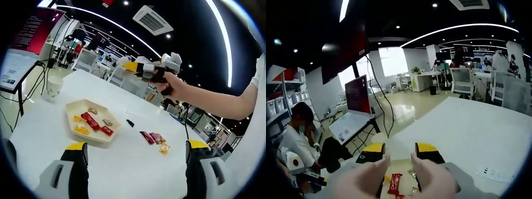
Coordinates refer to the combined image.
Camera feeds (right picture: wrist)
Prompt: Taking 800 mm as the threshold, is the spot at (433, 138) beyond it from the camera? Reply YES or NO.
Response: NO

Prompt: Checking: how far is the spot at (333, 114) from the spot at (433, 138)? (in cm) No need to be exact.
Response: 319

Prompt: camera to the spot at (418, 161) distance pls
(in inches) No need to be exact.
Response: 3

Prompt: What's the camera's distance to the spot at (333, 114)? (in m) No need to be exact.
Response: 2.36

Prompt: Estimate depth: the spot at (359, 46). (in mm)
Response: 249

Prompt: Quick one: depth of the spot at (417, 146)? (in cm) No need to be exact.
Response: 10

